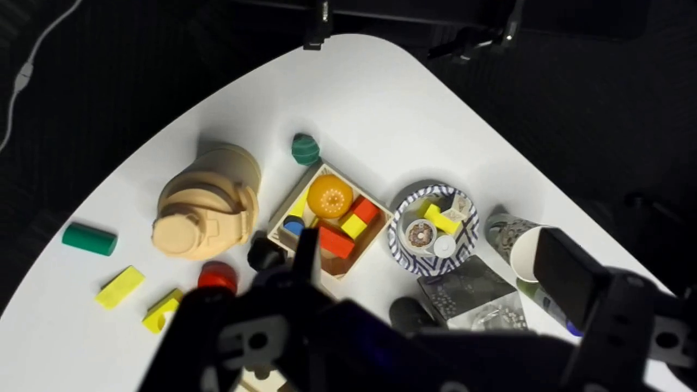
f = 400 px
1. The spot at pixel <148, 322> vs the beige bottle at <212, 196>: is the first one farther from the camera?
Yes
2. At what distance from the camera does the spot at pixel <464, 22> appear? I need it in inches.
18.2in
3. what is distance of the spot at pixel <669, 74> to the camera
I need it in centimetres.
155.2cm
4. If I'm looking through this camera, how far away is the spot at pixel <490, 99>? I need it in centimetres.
146.9cm
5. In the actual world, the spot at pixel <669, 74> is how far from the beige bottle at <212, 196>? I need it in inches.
73.5in
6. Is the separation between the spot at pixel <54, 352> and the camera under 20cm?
No
